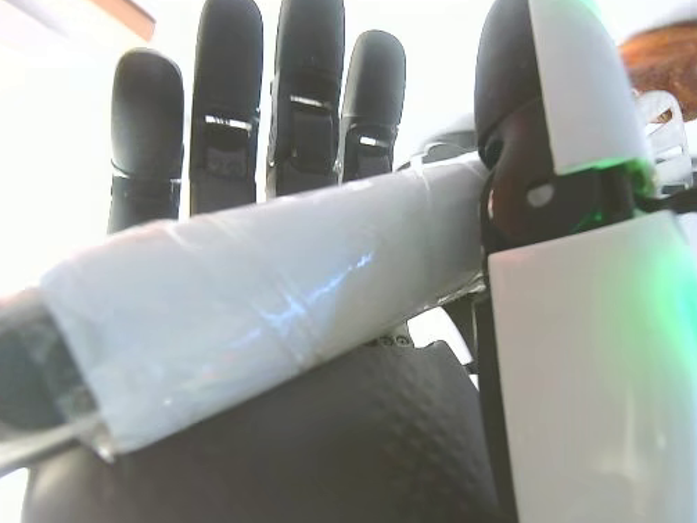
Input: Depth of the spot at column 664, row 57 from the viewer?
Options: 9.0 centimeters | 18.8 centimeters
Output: 18.8 centimeters
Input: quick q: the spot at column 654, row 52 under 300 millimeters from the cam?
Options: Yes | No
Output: Yes
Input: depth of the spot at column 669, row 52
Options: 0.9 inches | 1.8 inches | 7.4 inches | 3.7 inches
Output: 7.4 inches
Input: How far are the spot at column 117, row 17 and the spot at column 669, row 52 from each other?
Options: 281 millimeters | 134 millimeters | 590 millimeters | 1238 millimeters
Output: 281 millimeters
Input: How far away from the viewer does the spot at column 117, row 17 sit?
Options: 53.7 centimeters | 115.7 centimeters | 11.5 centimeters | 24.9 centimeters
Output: 24.9 centimeters
